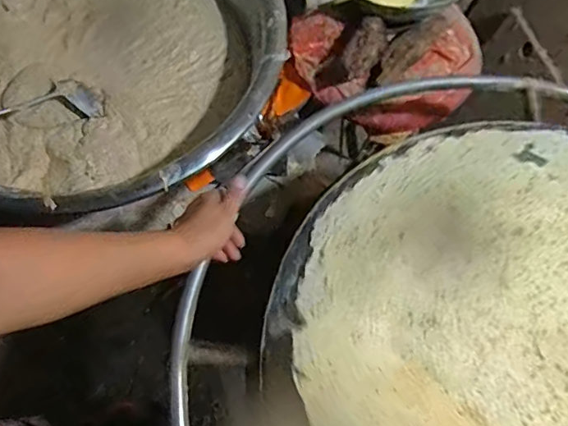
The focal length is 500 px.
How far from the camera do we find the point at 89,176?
27.37 inches

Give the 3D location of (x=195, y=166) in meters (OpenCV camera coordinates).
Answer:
(-0.117, -0.060, 0.642)

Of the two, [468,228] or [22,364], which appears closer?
[468,228]

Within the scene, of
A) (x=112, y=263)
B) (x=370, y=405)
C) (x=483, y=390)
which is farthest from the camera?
(x=483, y=390)

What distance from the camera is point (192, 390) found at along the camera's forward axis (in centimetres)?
126.1

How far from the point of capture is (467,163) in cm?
65.4

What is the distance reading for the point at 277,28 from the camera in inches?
30.18

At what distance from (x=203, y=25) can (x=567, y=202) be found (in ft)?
1.915

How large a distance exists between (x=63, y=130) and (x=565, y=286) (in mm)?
684

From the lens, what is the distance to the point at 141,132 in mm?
743

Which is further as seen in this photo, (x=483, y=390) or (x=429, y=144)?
(x=429, y=144)

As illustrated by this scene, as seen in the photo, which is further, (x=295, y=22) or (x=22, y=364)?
(x=22, y=364)

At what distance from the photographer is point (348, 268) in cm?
57.3

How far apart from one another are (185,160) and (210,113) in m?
0.155

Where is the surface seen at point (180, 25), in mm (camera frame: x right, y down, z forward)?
(-177, -316, 838)

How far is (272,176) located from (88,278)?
1.533 ft

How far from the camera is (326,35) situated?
898 millimetres

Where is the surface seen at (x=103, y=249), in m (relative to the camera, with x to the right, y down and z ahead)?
(-0.151, 0.031, 0.402)

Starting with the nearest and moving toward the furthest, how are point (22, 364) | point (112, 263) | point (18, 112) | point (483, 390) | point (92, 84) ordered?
point (112, 263)
point (483, 390)
point (18, 112)
point (92, 84)
point (22, 364)

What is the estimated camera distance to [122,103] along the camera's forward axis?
29.99 inches

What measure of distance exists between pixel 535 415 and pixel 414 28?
61.5 centimetres

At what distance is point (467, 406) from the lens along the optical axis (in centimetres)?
52.2

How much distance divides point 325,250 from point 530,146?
29.8cm
